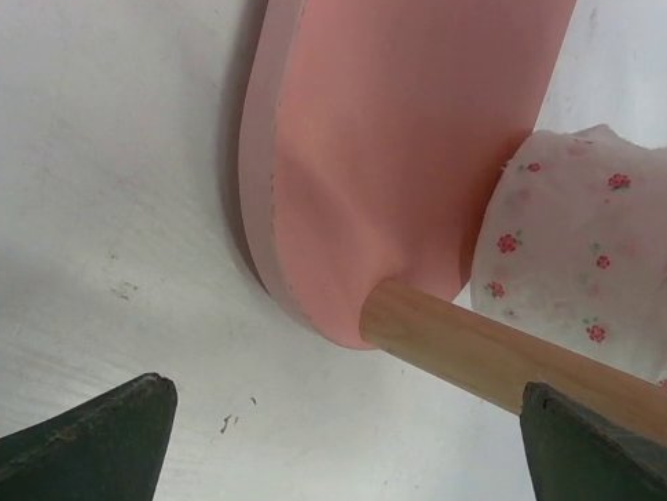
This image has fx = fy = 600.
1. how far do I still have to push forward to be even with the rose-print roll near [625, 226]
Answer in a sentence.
Depth-wise, along the approach, the rose-print roll near [625, 226] lies in front of the fingers by 0.114 metres.
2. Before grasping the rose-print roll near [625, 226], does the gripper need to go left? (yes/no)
No
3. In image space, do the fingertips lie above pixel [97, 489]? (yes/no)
Yes.
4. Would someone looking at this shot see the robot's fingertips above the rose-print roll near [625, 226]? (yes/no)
No.
